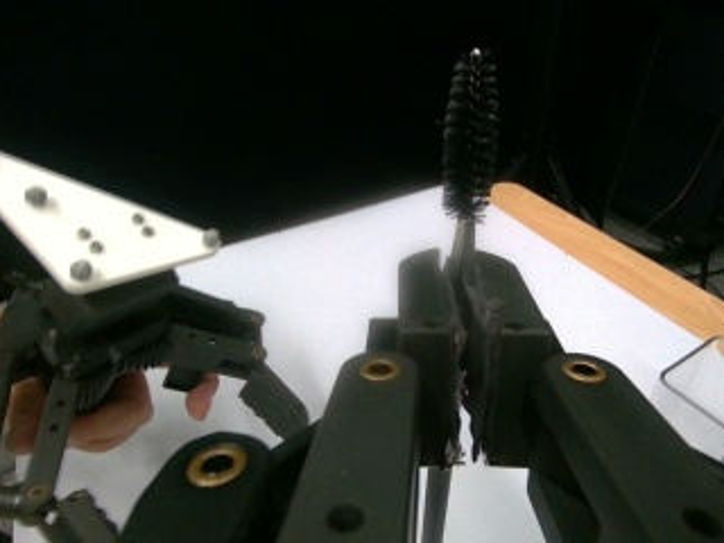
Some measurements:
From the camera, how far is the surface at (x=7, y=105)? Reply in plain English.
Judging by eye, the surface at (x=7, y=105) is 36.7 inches from the camera.

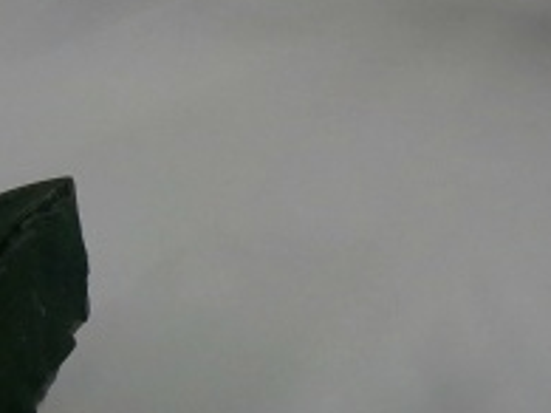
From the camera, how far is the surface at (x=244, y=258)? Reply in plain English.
Judging by eye, the surface at (x=244, y=258) is 7.7 inches from the camera.

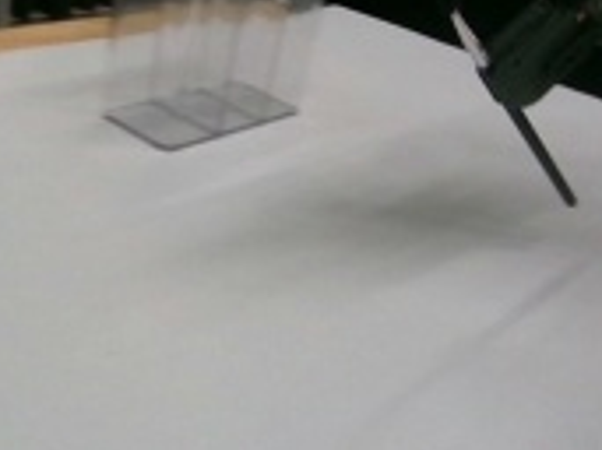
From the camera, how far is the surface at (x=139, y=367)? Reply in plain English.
Judging by eye, the surface at (x=139, y=367) is 10.6 inches from the camera.

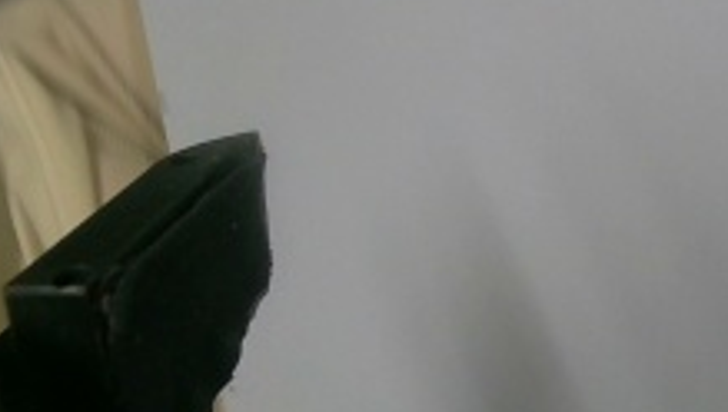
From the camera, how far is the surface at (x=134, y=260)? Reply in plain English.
Judging by eye, the surface at (x=134, y=260) is 2.8 inches from the camera.

